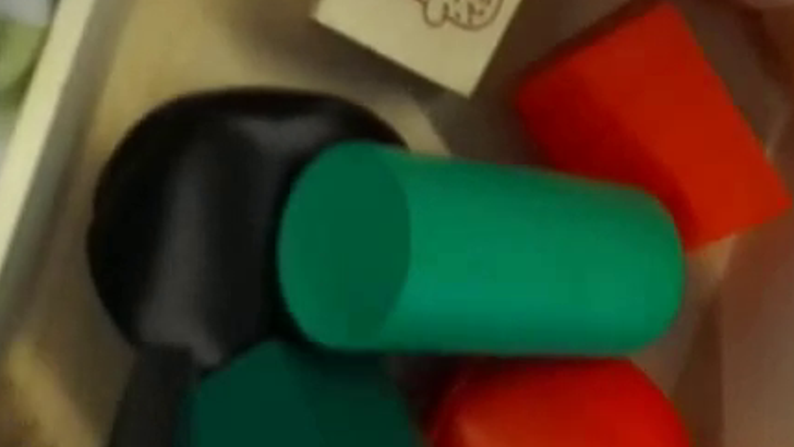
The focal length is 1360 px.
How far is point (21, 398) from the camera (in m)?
0.258
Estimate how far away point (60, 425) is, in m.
0.262
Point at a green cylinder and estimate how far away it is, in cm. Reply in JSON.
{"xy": [442, 253], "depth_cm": 19.8}
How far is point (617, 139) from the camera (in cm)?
23.1
